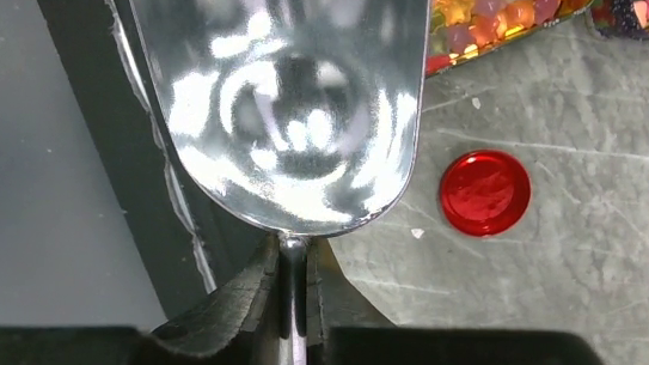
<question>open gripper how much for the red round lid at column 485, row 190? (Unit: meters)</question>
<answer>0.064 m.</answer>
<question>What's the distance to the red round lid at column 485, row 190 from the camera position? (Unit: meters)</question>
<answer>0.351 m.</answer>
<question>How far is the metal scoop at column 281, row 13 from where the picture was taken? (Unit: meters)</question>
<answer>0.096 m.</answer>
